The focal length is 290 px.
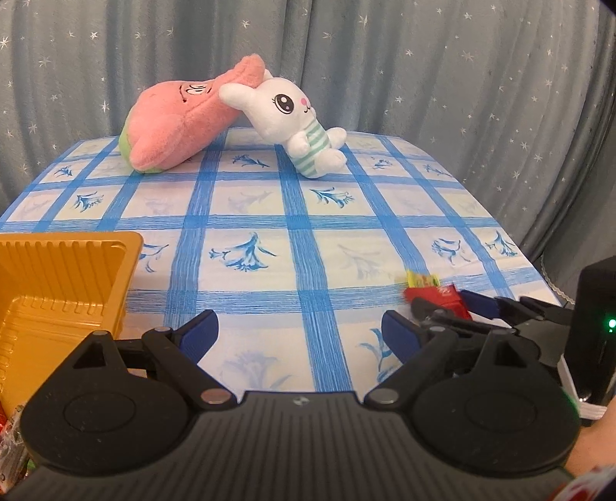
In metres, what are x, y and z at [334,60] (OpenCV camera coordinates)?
(0.073, -0.386, 0.514)

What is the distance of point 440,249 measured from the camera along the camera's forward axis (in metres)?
0.319

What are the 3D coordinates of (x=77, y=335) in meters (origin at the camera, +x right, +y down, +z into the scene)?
(-0.193, 0.080, 0.184)

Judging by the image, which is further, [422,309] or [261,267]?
[261,267]

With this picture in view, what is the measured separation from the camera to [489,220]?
0.385 m

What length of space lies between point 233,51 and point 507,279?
588 mm

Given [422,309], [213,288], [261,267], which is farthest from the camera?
[261,267]

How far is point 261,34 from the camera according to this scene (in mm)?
430

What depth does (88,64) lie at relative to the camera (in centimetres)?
40.4

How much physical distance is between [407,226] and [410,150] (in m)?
0.299

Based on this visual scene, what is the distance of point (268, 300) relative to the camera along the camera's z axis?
0.804 ft

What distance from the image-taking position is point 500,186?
843 millimetres

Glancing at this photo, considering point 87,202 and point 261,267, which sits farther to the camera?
point 87,202

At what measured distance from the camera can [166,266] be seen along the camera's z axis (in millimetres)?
257

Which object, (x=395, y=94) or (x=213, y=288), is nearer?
(x=213, y=288)

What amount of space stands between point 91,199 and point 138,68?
0.342 m

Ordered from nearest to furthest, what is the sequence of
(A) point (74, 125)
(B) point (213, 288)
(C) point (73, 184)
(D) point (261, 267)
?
(B) point (213, 288) → (D) point (261, 267) → (C) point (73, 184) → (A) point (74, 125)

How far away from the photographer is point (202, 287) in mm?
245

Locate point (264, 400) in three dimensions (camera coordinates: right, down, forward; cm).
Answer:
(-0.8, 3.6, 5.9)

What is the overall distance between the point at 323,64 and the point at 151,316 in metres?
0.567

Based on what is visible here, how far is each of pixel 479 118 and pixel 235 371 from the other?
81.4 centimetres

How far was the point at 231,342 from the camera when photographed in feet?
0.691

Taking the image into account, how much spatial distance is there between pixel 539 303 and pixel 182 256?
33.9 cm
